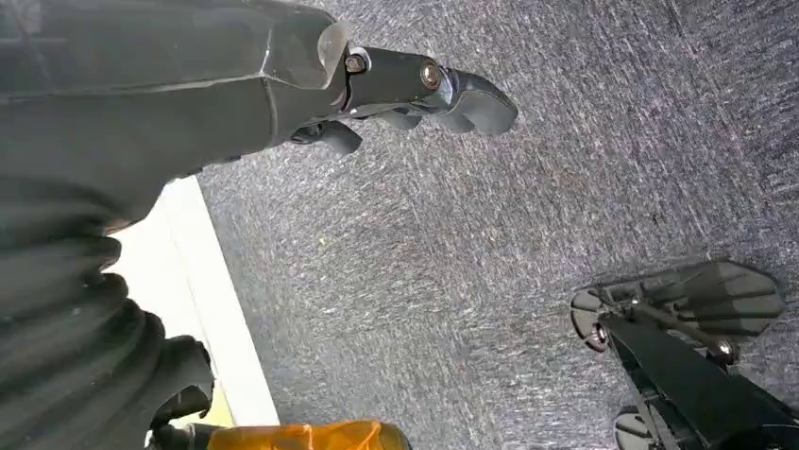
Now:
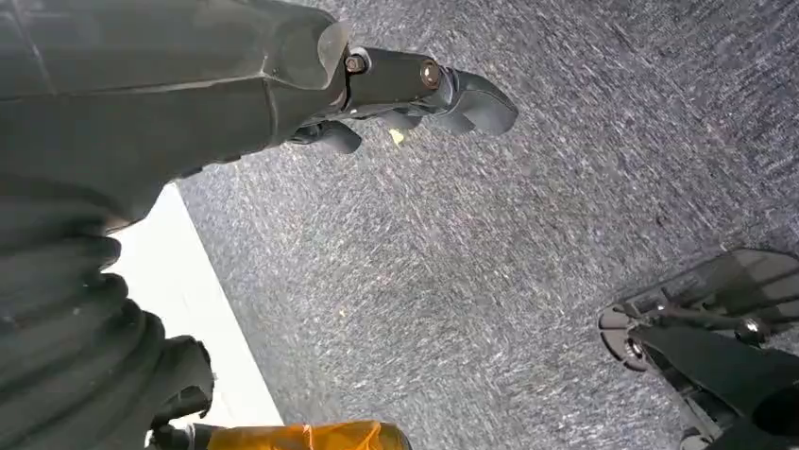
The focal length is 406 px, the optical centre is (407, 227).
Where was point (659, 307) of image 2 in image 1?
[633, 300]
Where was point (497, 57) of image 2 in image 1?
[534, 8]
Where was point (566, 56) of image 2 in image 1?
[608, 24]
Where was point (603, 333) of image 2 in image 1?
[574, 311]
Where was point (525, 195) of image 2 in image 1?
[529, 163]
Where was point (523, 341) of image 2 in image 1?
[495, 303]
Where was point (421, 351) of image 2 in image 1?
[395, 292]
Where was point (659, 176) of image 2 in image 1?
[668, 174]
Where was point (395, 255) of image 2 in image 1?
[385, 196]
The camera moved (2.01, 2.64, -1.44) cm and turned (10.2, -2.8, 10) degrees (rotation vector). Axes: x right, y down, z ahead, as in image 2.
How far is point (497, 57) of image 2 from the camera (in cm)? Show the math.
Match in image 1: (534, 8)
Lens distortion: small
Without the rotation = (534, 8) rotated by (-10.2, 2.8, -10) degrees = (514, 73)
Parallax in x = 514 - 497 = 17 px
Pixels from centre = 514 - 407 = 107 px
Depth = (focal length · move right - pixels from centre · move ahead) / parallax = (406 · 2.01 - 107 · (-1.44)) / 17 = (816.06 - (-154.08)) / 17 = 970.14 / 17 = 57.1 cm
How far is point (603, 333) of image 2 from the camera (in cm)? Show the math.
Match in image 1: (574, 311)
Lens distortion: small
Without the rotation = (574, 311) rotated by (-10.2, 2.8, -10) degrees = (626, 357)
Parallax in y = 357 - 333 = 24 px
Pixels from centre = 357 - 227 = 130 px
Depth = (focal length · move down - pixels from centre · move ahead) / parallax = (406 · 2.64 - 130 · (-1.44)) / 24 = (1071.84 - (-187.2)) / 24 = 1259.04 / 24 = 52.5 cm
